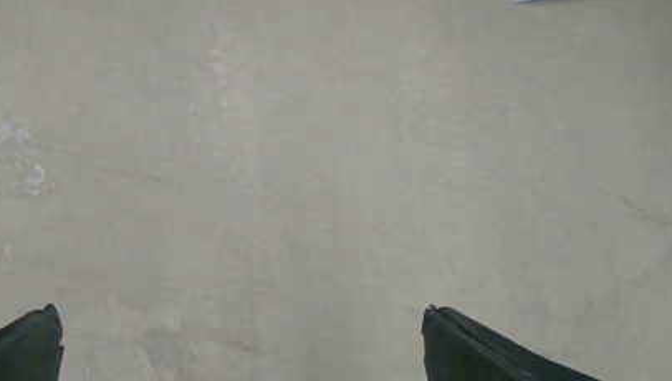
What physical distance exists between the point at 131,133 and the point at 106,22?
53 mm

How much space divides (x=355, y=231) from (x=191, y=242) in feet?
0.224

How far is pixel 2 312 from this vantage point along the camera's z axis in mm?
273

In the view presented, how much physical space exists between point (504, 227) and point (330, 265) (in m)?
0.077

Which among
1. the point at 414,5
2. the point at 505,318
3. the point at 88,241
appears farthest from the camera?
the point at 414,5

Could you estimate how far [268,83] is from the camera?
313 mm

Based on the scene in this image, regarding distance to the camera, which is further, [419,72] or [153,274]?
[419,72]

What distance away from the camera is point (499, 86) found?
33.1 cm

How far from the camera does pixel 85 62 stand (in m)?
0.301

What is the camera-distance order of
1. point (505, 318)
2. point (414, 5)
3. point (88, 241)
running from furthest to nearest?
1. point (414, 5)
2. point (505, 318)
3. point (88, 241)

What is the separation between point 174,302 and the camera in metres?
0.286

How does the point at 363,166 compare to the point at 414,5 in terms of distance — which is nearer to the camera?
the point at 363,166

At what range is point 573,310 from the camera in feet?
1.029

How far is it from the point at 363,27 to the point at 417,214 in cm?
8.8

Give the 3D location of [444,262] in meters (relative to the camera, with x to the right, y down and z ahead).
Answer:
(0.044, 0.030, 0.309)

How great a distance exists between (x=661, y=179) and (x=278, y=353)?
186mm

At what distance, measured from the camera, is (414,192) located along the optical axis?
0.313 meters

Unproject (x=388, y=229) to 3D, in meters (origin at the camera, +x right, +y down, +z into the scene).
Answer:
(0.021, 0.016, 0.308)

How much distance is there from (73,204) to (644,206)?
24.5 centimetres

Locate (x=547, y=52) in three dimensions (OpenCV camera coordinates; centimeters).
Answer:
(9.6, -6.4, 34.0)

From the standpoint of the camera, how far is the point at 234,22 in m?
0.317

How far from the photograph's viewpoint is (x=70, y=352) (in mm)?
275
